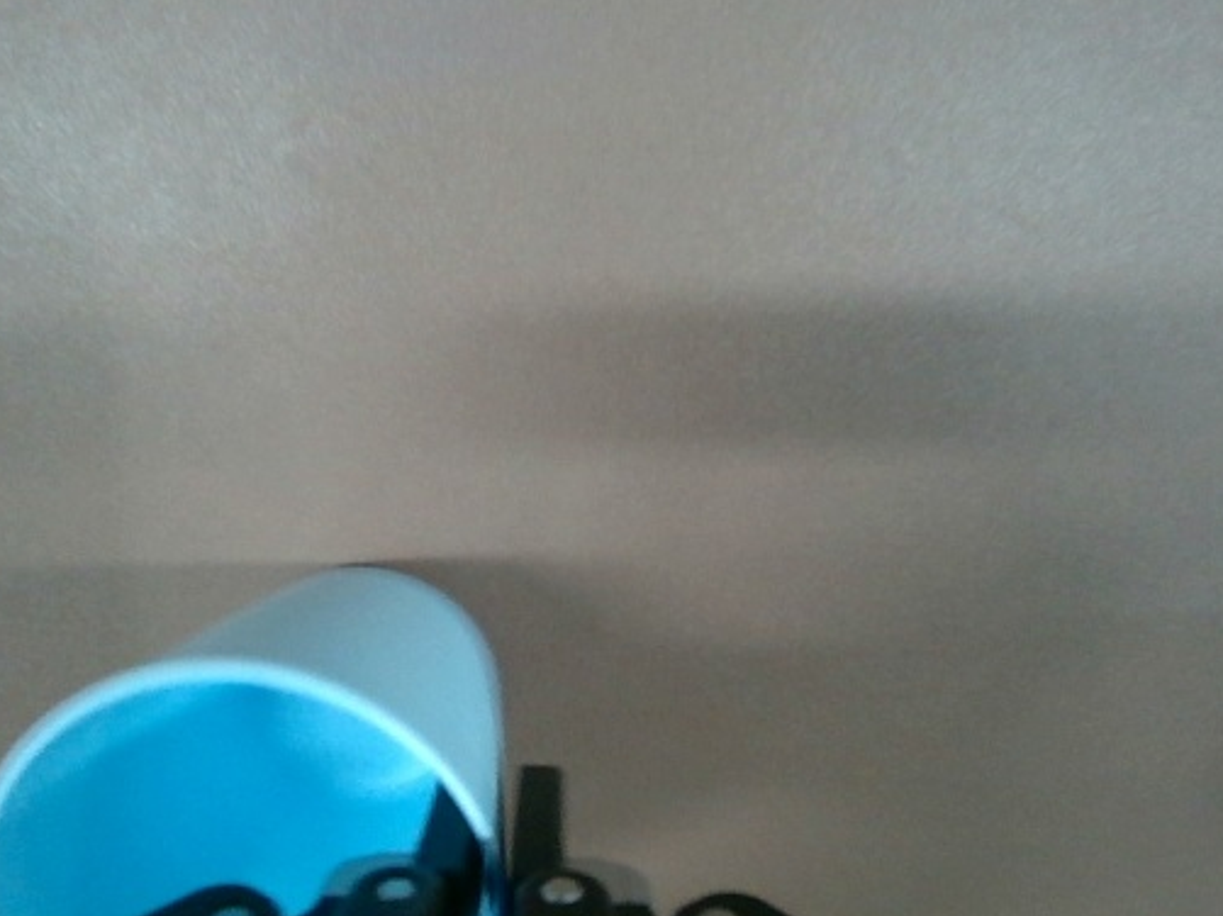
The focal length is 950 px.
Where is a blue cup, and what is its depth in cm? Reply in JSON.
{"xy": [286, 749], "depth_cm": 20.6}
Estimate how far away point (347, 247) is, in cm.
18.9
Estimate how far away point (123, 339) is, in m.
0.191
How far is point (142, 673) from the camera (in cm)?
15.1
